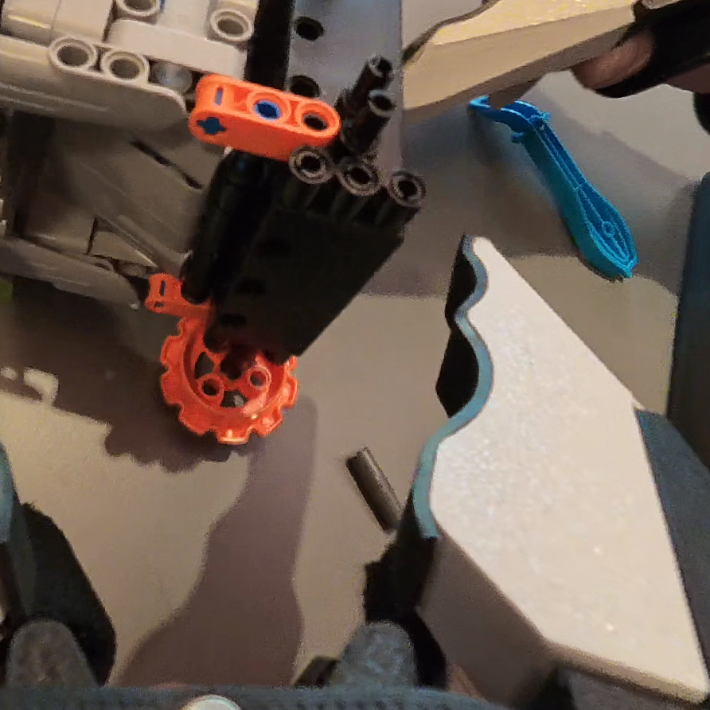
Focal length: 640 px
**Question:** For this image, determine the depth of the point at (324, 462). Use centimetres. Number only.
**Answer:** 20.1

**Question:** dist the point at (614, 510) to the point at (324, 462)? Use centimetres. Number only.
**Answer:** 12.7

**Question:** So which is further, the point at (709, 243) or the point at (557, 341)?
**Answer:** point at (709, 243)

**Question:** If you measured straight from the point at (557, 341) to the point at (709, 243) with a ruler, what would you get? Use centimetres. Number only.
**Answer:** 26.3

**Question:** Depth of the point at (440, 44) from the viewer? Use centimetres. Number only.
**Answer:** 15.1

